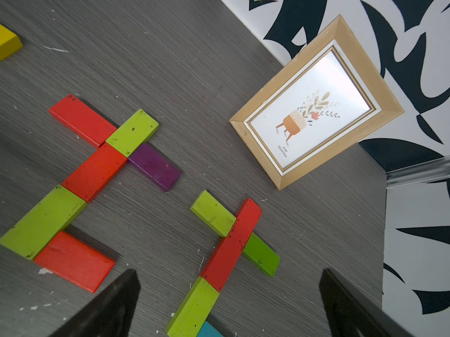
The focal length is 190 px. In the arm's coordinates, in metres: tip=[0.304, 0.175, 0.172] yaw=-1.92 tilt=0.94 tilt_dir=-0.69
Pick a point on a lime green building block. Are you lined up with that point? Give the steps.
Lime green building block: at (140, 125)
Going straight down, the gripper lands at: (178, 263)
Gap right in the picture ≈ -0.069 m
Gap up in the picture ≈ 0.149 m
Picture right, in the arm's axes = (cos(yaw), sin(yaw)) = (cos(-1.92), sin(-1.92)) = (-0.342, -0.940)
Picture up, in the arm's axes = (-sin(yaw), cos(yaw)) = (0.940, -0.342)
Move = gap right × picture right + gap up × picture up = -0.069 × (-0.342, -0.940) + 0.149 × (0.940, -0.342) = (0.164, 0.014) m
Target = tip + move = (0.304, 0.175) + (0.164, 0.014) = (0.468, 0.189) m
Distance to move = √(0.164² + 0.014²) = 0.165 m
Lined up (within 0.02 m)? 0.165 ≥ 0.02, so no
